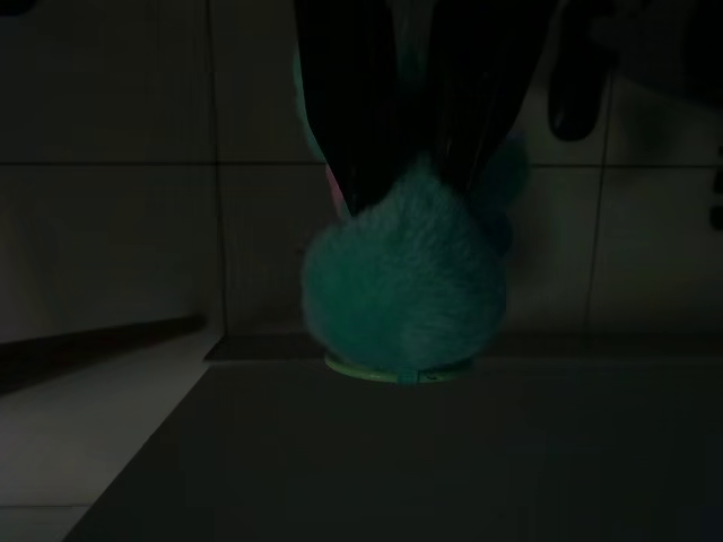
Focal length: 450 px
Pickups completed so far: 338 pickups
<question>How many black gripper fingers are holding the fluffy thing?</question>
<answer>There are two black gripper fingers.</answer>
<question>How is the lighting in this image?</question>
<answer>Very dark and dim</answer>
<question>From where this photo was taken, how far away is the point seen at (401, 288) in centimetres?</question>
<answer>The point seen at (401, 288) sits about 7.8 cm away.</answer>
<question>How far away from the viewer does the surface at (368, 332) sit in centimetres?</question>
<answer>Close to 8.6 cm.</answer>
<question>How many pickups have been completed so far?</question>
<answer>So far, 338 pickups have been completed.</answer>
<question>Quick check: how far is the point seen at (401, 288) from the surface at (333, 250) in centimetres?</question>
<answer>I get 1.6 cm.</answer>
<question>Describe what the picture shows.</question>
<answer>In a dark room, two black gripper fingers hold a fluffy teal object above a tiled floor and a plain dark surface.</answer>
